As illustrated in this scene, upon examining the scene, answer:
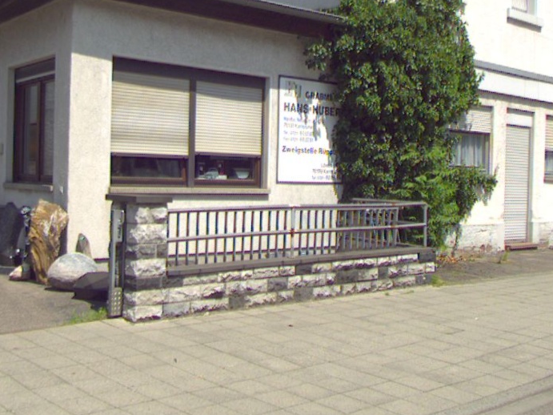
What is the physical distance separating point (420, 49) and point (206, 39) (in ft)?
13.7

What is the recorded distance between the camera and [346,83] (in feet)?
39.3

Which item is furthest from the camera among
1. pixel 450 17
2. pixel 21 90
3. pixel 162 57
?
pixel 450 17

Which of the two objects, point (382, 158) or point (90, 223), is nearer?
point (90, 223)

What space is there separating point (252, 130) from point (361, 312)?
11.7 feet

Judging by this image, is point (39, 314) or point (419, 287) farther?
point (419, 287)

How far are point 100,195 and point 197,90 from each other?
79.6 inches

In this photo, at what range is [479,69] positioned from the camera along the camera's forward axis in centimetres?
1492

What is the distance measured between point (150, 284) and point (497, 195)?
33.2 feet

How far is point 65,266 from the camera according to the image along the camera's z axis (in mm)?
8330

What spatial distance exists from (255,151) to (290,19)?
1.82 m

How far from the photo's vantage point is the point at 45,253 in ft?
28.8

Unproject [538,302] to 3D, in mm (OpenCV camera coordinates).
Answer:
(3072, 1075, 9833)

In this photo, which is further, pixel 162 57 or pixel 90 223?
pixel 162 57

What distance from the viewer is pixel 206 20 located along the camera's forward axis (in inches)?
404

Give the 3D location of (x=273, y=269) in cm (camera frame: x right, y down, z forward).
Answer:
(-5, 64, 857)

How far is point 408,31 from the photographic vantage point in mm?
12279

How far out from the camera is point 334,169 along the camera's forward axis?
40.2 ft

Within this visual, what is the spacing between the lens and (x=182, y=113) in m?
10.2

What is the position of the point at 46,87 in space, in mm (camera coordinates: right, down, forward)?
(-2956, -1475, 9894)

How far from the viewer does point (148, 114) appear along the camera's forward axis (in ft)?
32.1

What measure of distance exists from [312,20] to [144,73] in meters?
2.81

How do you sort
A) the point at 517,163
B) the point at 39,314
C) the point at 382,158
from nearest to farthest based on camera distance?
1. the point at 39,314
2. the point at 382,158
3. the point at 517,163
